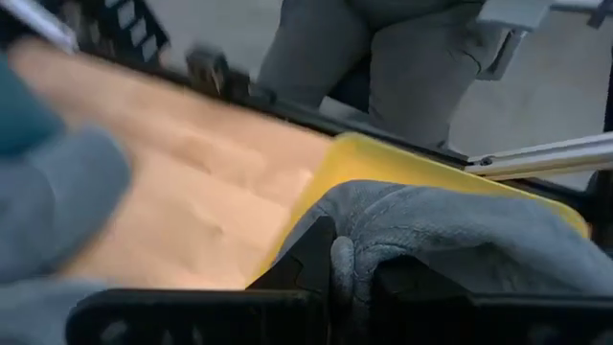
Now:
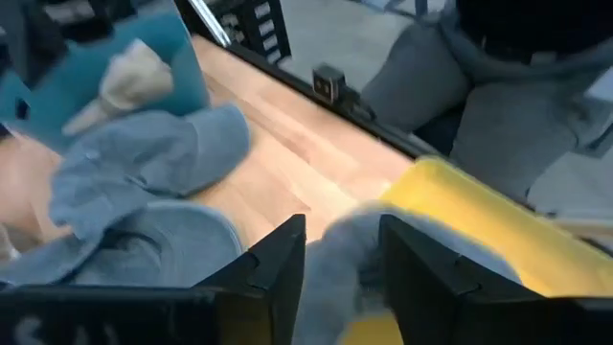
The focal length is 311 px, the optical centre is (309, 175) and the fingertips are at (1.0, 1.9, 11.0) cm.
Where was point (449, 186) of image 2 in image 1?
[374, 160]
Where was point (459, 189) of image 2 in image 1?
[384, 160]
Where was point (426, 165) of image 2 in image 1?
[345, 143]
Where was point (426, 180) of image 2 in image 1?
[349, 158]
